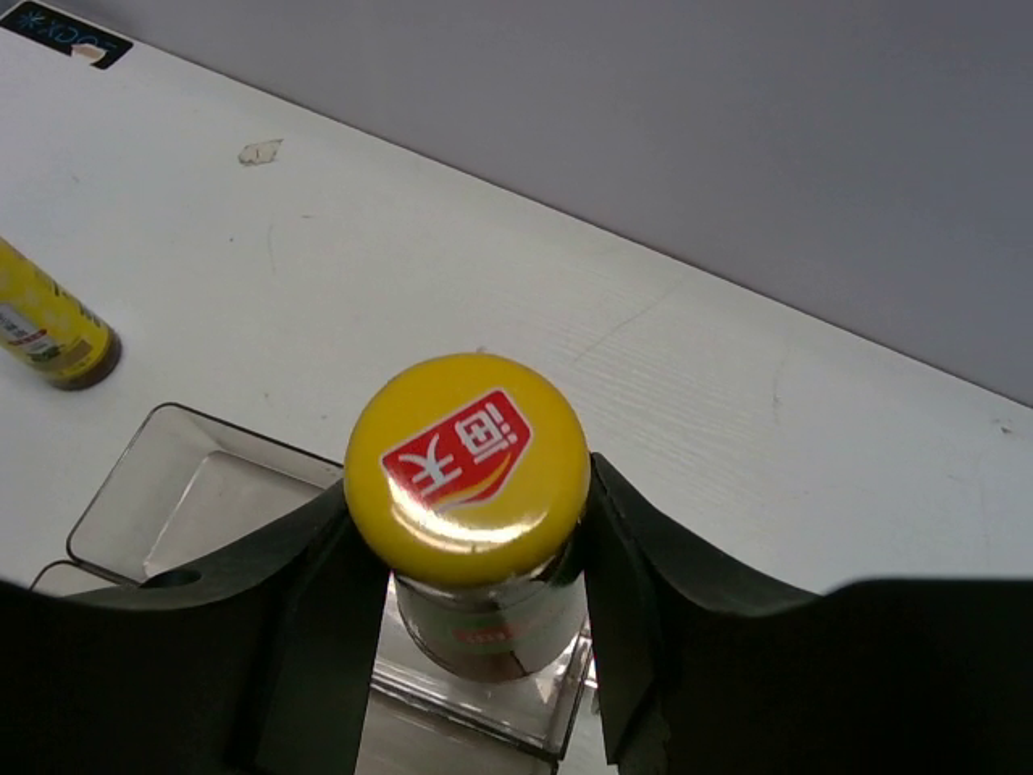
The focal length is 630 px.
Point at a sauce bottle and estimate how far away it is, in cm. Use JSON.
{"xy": [49, 330], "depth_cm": 32.0}
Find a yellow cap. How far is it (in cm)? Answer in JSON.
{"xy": [468, 464], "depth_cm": 9.8}
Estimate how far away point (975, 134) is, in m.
0.266
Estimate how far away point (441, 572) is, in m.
0.094
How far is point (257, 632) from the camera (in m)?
0.067
